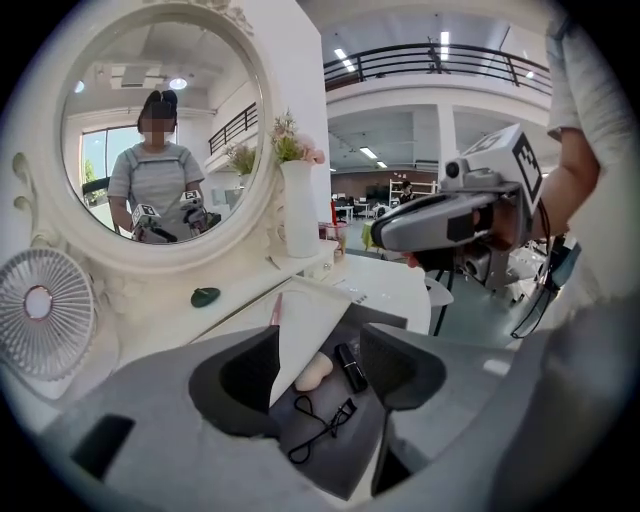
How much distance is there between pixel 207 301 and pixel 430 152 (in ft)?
17.71

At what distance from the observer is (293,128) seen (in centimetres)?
26.5

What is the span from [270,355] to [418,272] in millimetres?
547

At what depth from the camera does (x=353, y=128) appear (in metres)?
2.95

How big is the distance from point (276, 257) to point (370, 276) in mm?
293

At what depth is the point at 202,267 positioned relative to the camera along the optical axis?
0.27 meters

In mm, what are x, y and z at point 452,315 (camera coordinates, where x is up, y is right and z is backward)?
(-626, 1303, -1137)

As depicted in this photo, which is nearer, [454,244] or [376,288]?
[454,244]

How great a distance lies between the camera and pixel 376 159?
4.25 meters

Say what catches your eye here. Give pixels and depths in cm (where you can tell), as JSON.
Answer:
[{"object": "open box", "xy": [346, 458]}, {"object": "sponge", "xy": [314, 372], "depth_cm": 16.6}]

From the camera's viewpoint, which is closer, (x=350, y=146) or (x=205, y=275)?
(x=205, y=275)

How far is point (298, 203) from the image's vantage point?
1.180 ft

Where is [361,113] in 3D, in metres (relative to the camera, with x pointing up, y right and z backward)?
(2.348, 0.705, -1.973)

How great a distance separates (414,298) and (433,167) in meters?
5.77

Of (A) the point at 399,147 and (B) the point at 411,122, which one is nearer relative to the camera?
(B) the point at 411,122

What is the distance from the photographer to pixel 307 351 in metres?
0.17

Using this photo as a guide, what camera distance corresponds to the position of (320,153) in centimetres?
37.3

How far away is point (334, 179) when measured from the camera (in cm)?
512.3
